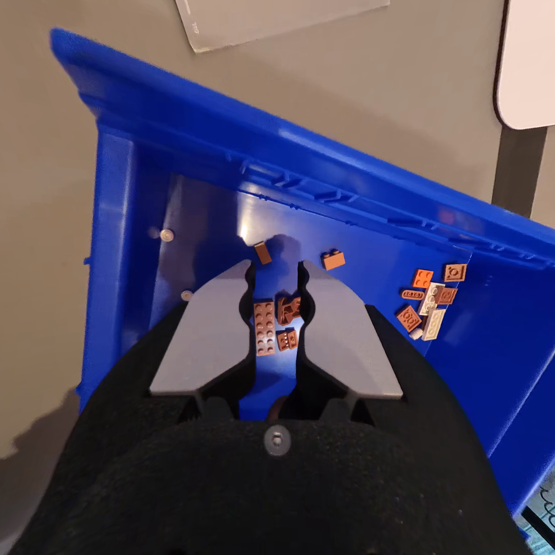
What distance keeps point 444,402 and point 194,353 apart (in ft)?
0.23

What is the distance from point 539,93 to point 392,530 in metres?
0.30

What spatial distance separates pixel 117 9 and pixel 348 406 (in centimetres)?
21.2

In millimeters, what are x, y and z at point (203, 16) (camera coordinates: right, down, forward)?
(-40, -142, 127)

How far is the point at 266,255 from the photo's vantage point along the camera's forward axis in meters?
0.17

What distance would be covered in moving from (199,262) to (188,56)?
0.397ft

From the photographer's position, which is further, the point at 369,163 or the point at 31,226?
the point at 31,226

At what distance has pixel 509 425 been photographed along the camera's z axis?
16.9cm

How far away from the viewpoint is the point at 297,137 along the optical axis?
0.213 ft

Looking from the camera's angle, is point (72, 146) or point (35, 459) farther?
point (35, 459)

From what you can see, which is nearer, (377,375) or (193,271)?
(377,375)

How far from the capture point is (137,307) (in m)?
0.14

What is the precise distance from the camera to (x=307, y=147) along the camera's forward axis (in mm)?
66

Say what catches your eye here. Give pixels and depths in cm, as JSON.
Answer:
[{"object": "blue bin", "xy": [192, 126], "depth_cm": 7.2}]

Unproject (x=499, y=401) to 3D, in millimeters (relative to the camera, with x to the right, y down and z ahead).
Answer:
(167, 93, 176)

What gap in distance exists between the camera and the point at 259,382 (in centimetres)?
20.9

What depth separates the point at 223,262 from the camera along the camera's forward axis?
0.17 m

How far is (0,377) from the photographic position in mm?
163
